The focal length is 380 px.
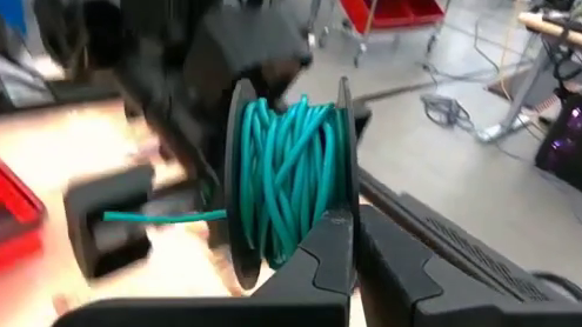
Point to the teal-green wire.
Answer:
(287, 179)

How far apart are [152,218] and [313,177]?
0.096 meters

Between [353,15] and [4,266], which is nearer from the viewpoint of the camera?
[4,266]

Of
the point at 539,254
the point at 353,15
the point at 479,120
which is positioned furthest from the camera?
the point at 353,15

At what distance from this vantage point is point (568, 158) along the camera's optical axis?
2.050 m

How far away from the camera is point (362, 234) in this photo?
0.287 feet

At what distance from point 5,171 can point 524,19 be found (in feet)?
7.583

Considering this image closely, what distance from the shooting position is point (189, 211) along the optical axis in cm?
19.8

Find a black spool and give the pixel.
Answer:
(234,193)

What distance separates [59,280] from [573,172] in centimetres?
248.4

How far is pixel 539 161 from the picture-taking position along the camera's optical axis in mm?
2200

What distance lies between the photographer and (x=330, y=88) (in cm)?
267.1

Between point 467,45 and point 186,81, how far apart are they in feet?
14.338

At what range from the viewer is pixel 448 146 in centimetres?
223.9

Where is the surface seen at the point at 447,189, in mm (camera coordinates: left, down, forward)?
(-795, 134, 1885)

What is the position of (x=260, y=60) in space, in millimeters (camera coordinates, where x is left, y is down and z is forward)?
(14, -48, 177)

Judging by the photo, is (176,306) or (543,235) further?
(543,235)

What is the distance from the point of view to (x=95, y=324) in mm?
36

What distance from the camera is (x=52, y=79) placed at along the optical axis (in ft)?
2.020
